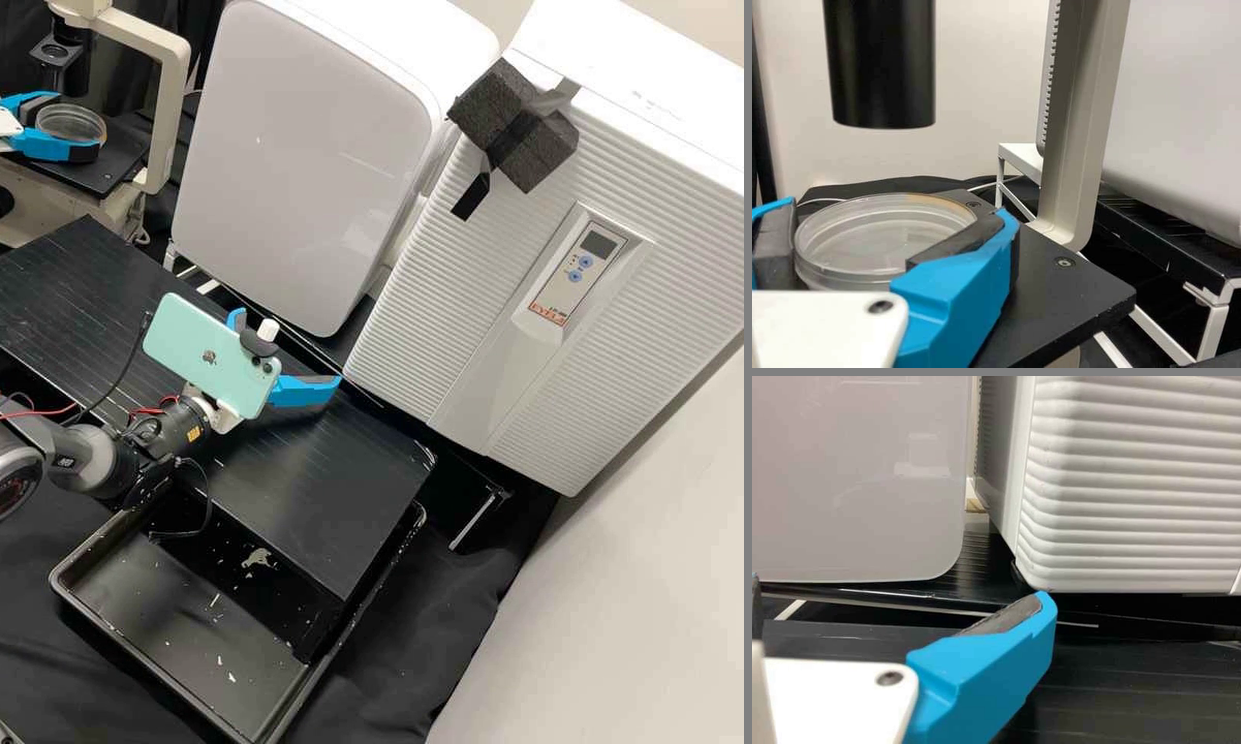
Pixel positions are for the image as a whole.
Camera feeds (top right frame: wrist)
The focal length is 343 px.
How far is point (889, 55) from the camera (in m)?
0.135
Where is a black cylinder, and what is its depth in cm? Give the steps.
Position in the image: (882, 69)
Opposite edges: (829, 65), (934, 65)
Size in pixels = 934 − 829 = 105 px
Real size ≈ 4.3 cm
Depth = focal length × real size / size in pixels = 343 × 4.3 / 105 = 14.0 cm
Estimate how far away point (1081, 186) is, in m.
0.243
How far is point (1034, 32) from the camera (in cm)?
85.1
